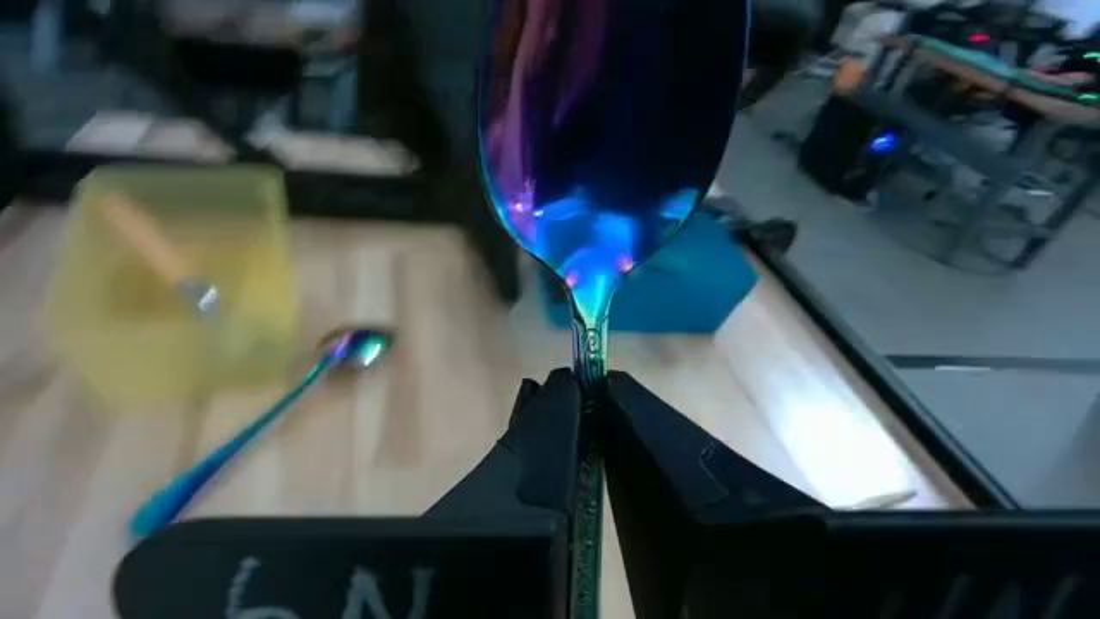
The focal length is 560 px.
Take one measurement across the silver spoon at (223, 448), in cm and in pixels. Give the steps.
True size ~ 18.3 cm
Endpoints: (129, 523), (373, 330)
Apparent size = sqrt((373 - 129)**2 + (523 - 330)**2) = 311 px
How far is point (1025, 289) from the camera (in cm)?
280.6
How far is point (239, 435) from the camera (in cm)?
33.4
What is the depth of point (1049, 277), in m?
2.979
